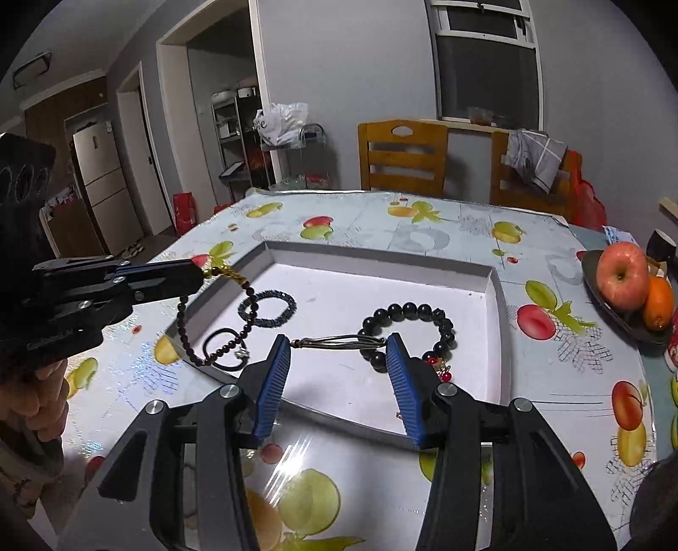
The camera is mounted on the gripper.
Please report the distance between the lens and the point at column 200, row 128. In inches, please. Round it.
77 in.
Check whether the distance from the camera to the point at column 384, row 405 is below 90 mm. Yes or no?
No.
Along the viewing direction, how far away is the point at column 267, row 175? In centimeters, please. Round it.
241 cm.
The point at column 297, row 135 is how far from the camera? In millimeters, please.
1061 mm.
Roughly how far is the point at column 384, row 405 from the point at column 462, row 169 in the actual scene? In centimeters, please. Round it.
121 cm.
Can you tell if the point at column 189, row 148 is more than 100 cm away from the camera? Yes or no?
Yes.
